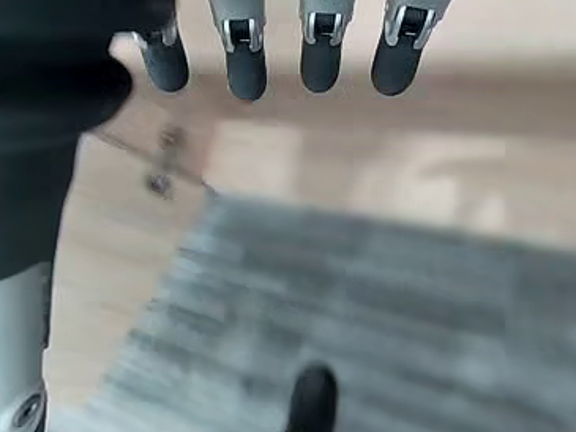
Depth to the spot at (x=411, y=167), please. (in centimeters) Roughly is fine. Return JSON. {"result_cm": 67}
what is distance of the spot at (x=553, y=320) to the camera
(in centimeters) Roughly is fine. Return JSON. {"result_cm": 63}
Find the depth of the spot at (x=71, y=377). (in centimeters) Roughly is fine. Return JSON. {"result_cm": 75}
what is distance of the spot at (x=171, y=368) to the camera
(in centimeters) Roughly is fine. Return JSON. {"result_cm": 80}
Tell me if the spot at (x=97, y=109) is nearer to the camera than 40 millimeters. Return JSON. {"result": false}
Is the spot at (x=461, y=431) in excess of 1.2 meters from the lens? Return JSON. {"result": false}
